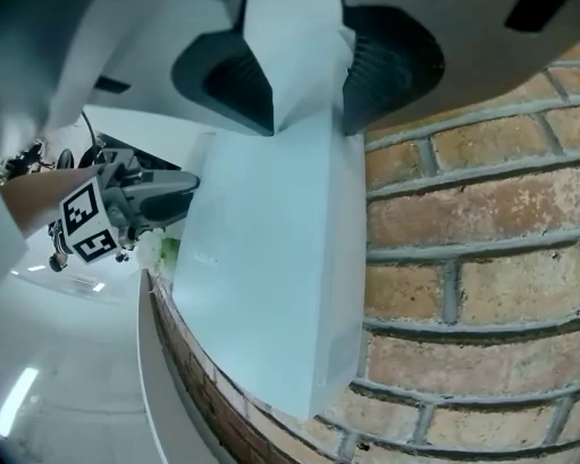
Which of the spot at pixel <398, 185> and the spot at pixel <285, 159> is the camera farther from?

the spot at pixel <398, 185>

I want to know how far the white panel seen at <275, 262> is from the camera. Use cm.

Maybe 9 cm.

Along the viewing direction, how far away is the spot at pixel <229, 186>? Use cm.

Maybe 13 cm.

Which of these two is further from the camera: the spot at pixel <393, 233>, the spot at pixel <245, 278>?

The spot at pixel <393, 233> is the farther one.

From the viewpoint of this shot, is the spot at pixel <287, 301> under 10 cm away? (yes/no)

yes

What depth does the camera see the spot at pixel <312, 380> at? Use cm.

Its depth is about 7 cm.

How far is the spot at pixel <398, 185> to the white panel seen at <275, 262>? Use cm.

13 cm or so.

